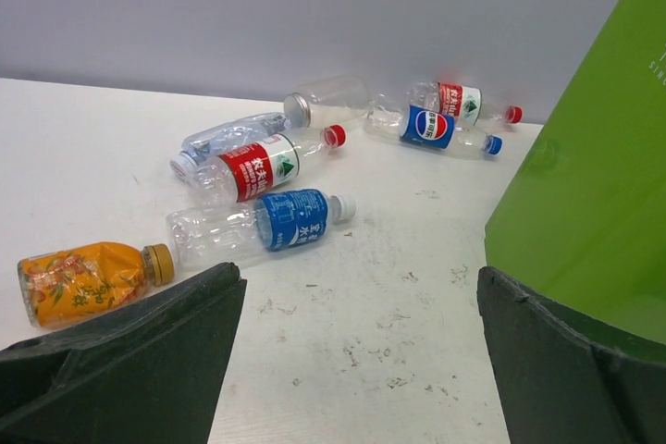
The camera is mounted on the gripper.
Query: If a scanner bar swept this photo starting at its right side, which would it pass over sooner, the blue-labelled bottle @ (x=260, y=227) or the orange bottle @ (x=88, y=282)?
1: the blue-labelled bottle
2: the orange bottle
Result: 1
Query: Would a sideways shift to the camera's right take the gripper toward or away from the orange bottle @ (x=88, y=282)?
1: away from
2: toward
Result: 1
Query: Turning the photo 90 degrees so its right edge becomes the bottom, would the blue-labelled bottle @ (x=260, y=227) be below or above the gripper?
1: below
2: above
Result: 2
